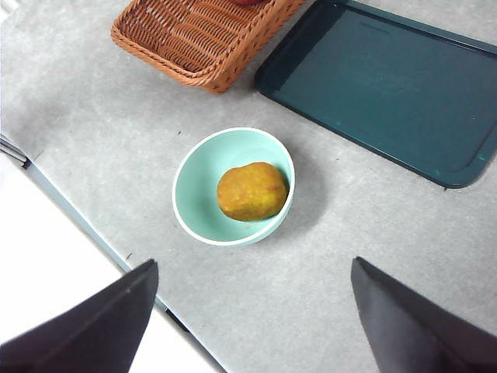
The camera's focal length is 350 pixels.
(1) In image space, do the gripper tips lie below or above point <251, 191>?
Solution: In the picture, the gripper tips are below point <251, 191>.
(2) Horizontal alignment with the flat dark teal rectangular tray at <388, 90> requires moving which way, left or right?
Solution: Hmm, right.
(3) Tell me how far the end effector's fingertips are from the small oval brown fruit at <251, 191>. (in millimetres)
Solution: Around 206 millimeters to the small oval brown fruit at <251, 191>.
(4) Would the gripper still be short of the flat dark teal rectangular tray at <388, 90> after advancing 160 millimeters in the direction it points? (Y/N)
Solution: Y
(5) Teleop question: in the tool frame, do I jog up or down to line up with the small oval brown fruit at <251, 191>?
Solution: For pointing at the small oval brown fruit at <251, 191>, the required vertical shift in gripper coordinates is down.
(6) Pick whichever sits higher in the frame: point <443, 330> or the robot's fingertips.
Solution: In the frame, the robot's fingertips appear higher than point <443, 330>.
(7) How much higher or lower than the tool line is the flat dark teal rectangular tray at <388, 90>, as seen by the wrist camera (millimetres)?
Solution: Looks like 30 millimeters up.
